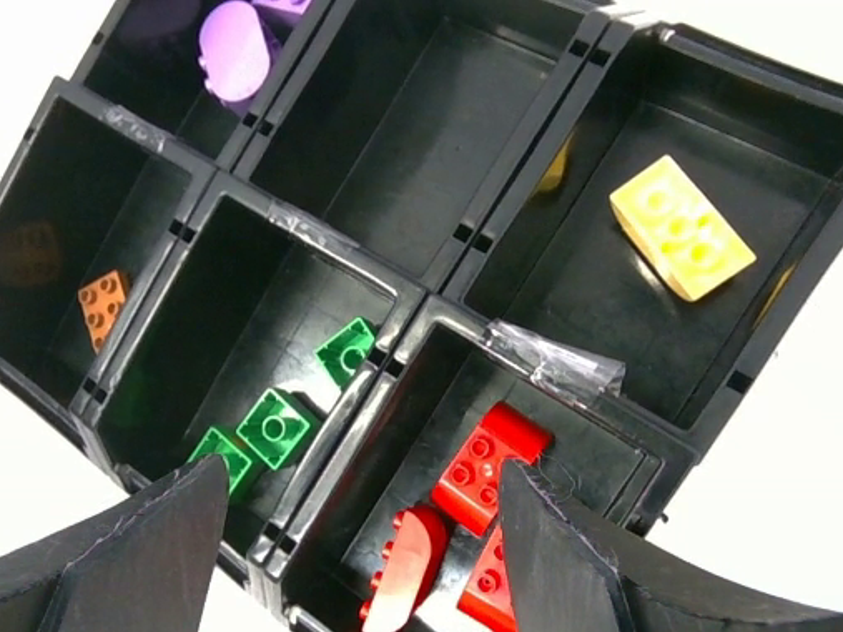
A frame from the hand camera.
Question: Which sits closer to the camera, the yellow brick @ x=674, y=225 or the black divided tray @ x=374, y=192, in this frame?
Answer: The yellow brick

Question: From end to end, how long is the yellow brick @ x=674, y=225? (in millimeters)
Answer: 63 millimeters

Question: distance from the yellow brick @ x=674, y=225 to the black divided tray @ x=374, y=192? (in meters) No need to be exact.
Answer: 0.16 meters

